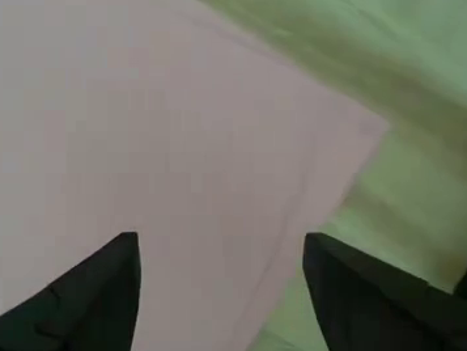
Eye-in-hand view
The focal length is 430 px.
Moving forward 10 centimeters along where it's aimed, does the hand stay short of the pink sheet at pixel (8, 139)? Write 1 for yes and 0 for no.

0

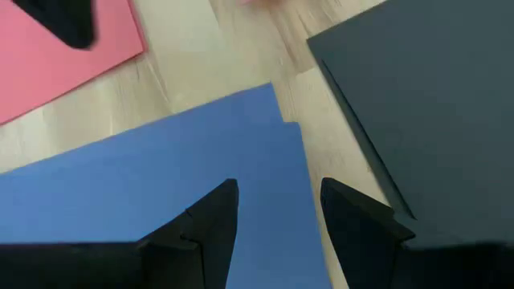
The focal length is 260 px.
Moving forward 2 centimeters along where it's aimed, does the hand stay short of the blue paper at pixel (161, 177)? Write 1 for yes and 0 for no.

1

